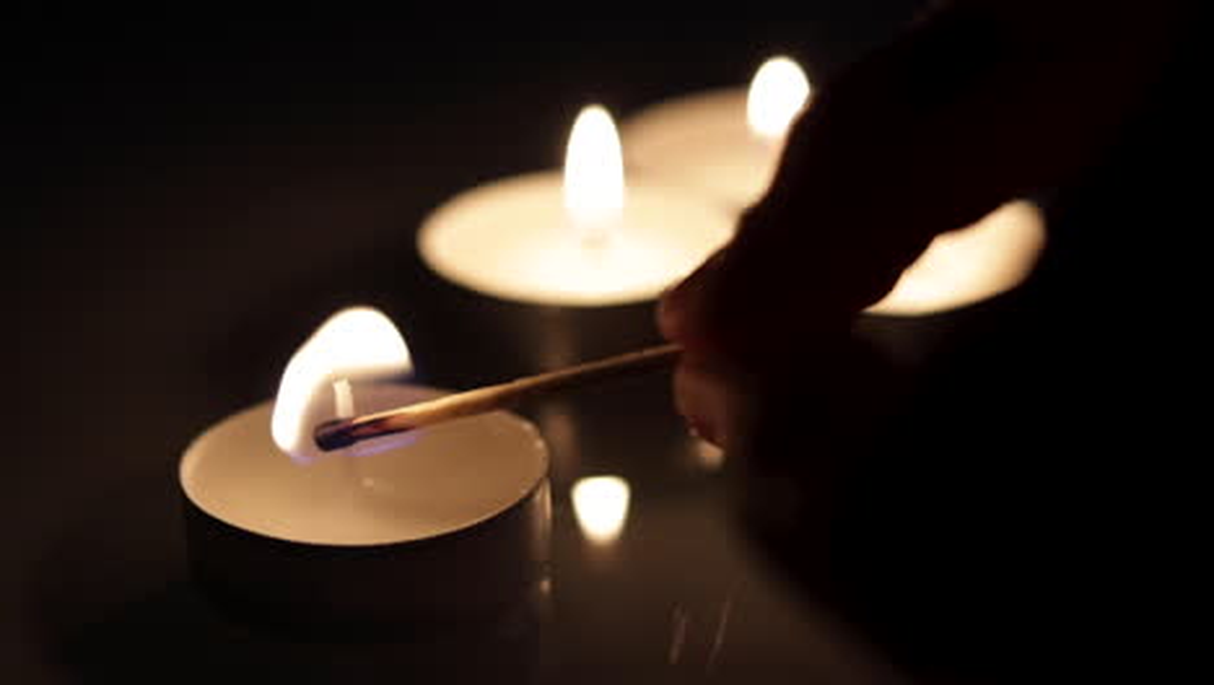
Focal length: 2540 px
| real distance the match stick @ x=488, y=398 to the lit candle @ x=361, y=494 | 1.1 inches |
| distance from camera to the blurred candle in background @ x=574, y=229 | 12.7 inches |
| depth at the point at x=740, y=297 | 9.0 inches |
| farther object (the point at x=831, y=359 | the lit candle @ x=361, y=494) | The lit candle @ x=361, y=494 |
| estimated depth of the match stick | 9.5 inches |
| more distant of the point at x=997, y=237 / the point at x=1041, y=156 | The point at x=997, y=237 |
